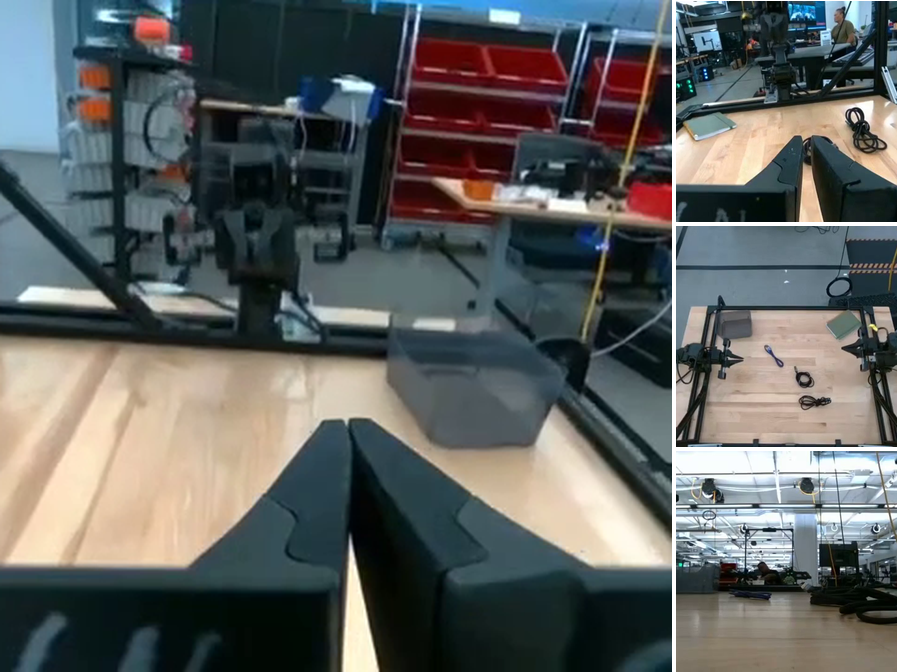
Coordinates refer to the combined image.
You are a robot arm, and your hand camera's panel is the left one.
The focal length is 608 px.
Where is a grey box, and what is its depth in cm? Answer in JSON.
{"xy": [475, 397], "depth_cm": 58.4}
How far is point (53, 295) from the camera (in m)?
0.86
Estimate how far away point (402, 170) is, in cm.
405.9
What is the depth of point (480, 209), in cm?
233.2
